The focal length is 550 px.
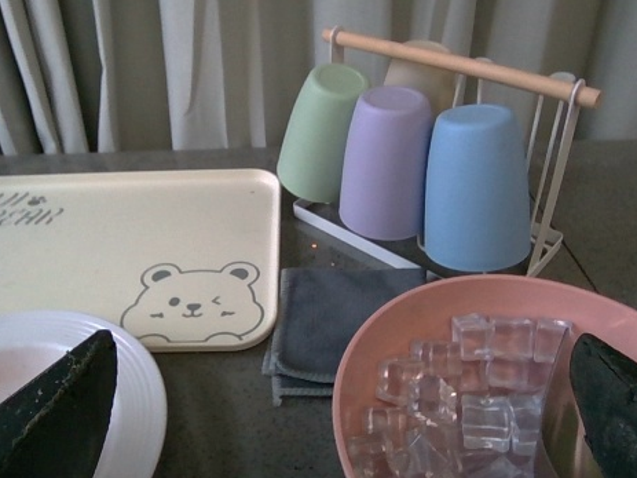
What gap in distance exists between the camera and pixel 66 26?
23.54 inches

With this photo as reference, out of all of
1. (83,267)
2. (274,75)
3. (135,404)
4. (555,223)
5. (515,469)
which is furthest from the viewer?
(274,75)

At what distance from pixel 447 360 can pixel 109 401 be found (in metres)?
0.256

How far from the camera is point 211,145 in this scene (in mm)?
683

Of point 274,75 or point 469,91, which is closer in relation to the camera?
point 469,91

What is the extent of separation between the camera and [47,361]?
37.3 cm

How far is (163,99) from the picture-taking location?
2.170 ft

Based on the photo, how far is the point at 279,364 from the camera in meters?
0.387

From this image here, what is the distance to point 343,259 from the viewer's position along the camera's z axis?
497mm

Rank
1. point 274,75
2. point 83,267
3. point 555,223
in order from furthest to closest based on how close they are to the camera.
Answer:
point 274,75 > point 555,223 > point 83,267

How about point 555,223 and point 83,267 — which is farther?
point 555,223

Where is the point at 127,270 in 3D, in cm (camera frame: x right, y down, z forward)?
(-17.1, 2.8, 48.5)

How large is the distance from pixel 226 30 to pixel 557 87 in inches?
14.26

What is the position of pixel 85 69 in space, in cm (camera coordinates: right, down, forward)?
(-27.5, -20.0, 63.0)

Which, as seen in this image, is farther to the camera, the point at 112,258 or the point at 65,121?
the point at 65,121

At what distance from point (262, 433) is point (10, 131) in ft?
1.726

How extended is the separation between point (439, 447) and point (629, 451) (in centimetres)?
21.0

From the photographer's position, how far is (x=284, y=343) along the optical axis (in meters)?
0.402

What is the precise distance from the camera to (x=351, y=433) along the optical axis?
277 millimetres

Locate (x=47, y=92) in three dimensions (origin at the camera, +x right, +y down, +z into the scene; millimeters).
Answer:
(-325, -175, 637)

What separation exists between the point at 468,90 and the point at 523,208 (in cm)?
15.2

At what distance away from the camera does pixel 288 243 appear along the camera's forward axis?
1.701 ft

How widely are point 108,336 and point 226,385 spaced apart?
0.303m
